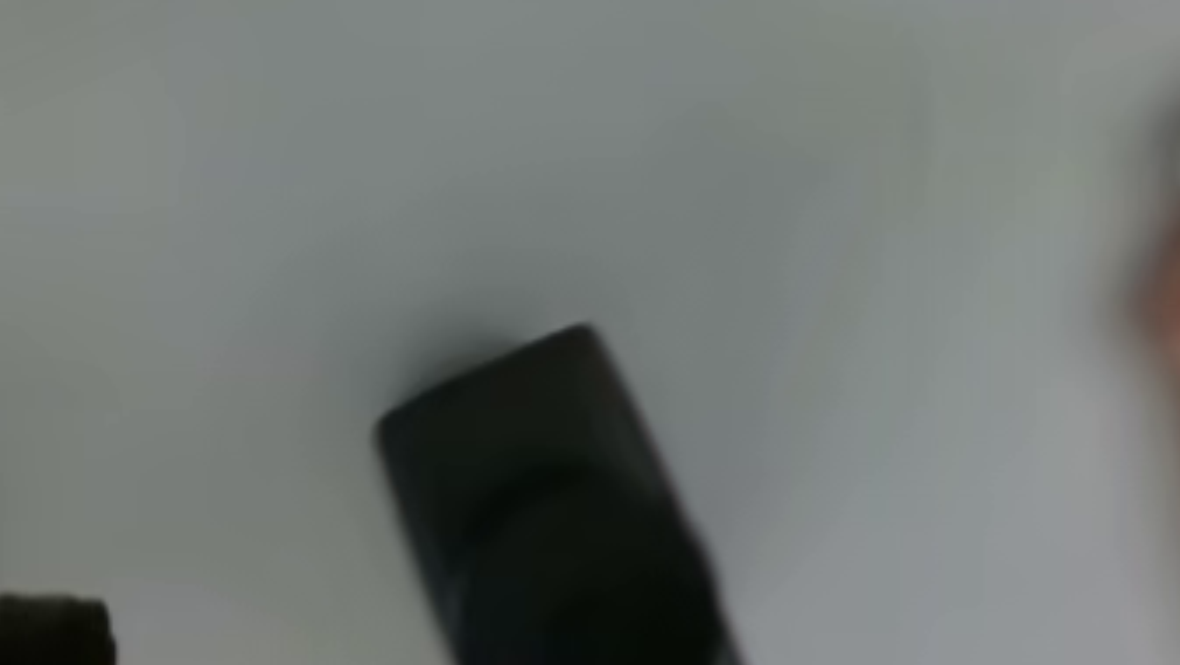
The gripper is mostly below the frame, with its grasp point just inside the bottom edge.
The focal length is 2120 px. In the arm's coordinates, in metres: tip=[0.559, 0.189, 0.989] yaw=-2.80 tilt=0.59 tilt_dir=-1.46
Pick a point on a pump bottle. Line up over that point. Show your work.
Pump bottle: at (568, 603)
Spot straight below the gripper: (536, 589)
Offset right in the picture ≈ 0.004 m
Offset up in the picture ≈ -0.001 m
Picture right, in the arm's axes = (cos(yaw), sin(yaw)) = (cos(-2.80), sin(-2.80)) = (-0.942, -0.335)
Picture up, in the arm's axes = (-sin(yaw), cos(yaw)) = (0.335, -0.942)
Move = offset right × picture right + offset up × picture up = 0.004 × (-0.942, -0.335) + (-0.001) × (0.335, -0.942) = (-0.004, 0.000) m
Goal = tip + move = (0.559, 0.189) + (-0.004, 0.000) = (0.555, 0.189) m
Length of the move = √((-0.004)² + 0.000²) = 0.004 m
Already lined up (within 0.02 m)? 0.004 < 0.02, so yes
